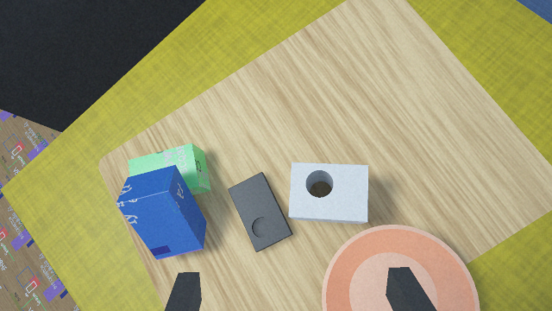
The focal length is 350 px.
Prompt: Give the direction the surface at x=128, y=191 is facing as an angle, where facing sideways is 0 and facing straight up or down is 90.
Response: 49°

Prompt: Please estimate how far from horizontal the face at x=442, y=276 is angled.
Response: 49°

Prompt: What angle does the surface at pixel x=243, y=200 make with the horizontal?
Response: 0°

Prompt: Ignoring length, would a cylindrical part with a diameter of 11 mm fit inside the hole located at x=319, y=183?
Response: yes

